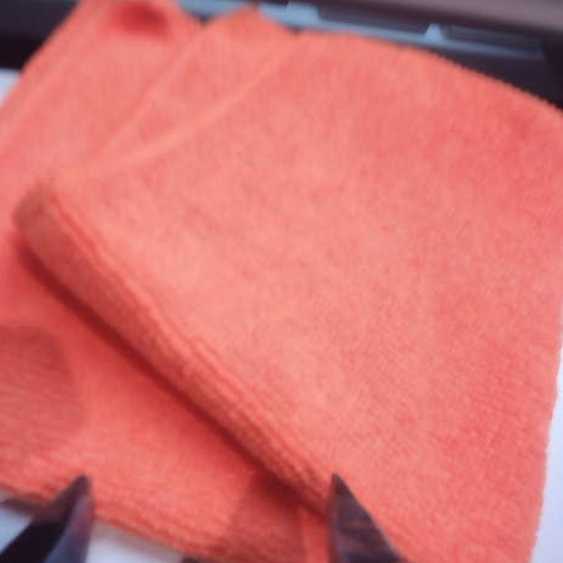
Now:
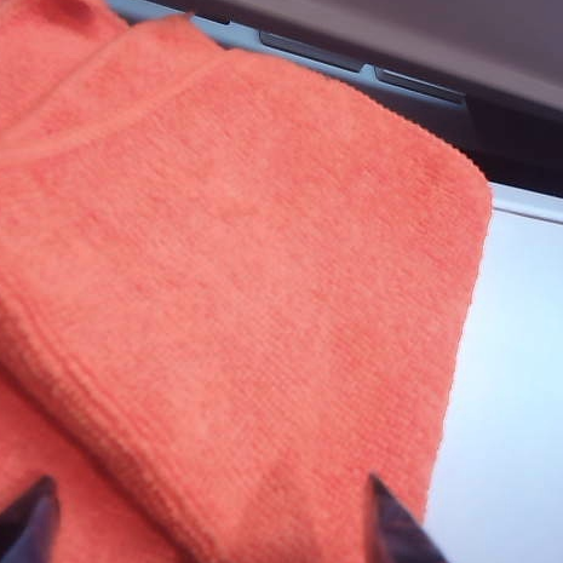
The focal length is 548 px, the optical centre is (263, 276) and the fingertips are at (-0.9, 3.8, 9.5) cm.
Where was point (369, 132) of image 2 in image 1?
[449, 95]
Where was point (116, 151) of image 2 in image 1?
[208, 147]
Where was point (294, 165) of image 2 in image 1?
[377, 138]
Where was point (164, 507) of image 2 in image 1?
[294, 472]
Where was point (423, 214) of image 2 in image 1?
[515, 172]
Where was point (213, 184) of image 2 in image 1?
[300, 167]
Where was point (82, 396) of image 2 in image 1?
[210, 374]
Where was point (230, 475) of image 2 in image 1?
[353, 439]
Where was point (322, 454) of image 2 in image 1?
[437, 418]
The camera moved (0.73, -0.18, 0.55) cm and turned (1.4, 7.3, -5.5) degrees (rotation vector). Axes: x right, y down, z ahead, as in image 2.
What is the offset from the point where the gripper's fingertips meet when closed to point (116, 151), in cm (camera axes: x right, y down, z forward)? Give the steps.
Match in image 1: (208, 147)
Lens distortion: small
Corrected for the turn = (208, 147) rotated by (-1.4, -7.3, 5.5) degrees = (149, 151)
Parallax in x = 149 - 116 = 33 px
Pixels from centre = 149 - 263 = -114 px
Depth = (focal length × move right - pixels from centre × move ahead) / parallax = (548 × 0.73 - (-114) × 0.55) / 33 = (400.04 - (-62.7)) / 33 = 462.74 / 33 = 14.0 cm
Right of the camera = (x - centre x) × depth / focal length = (116 - 263) × 14.0 / 548 = -3.8 cm
Down from the camera = (y - centre y) × depth / focal length = (151 - 276) × 14.0 / 548 = -3.2 cm
Offset = (right, down, depth) - fingertips = (-3.8, -3.2, 14.0) - (-0.9, 3.8, 9.5) = (-2.9, -7.0, 4.5) cm
Between the fingers? no
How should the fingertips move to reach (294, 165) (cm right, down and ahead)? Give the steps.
Match in image 1: (377, 138)
Lens distortion: small
Corrected for the turn = (377, 138) rotated by (-1.4, -7.3, 5.5) degrees = (317, 163)
Parallax in x = 317 - 294 = 23 px
Pixels from centre = 317 - 263 = 54 px
Depth = (focal length × move right - pixels from centre × move ahead) / parallax = (548 × 0.73 - 54 × 0.55) / 23 = (400.04 - 29.7) / 23 = 370.34 / 23 = 16.1 cm
Right of the camera = (x - centre x) × depth / focal length = (294 - 263) × 16.1 / 548 = 0.9 cm
Down from the camera = (y - centre y) × depth / focal length = (165 - 276) × 16.1 / 548 = -3.3 cm
Offset = (right, down, depth) - fingertips = (0.9, -3.3, 16.1) - (-0.9, 3.8, 9.5) = (1.8, -7.1, 6.6) cm
Between the fingers? no
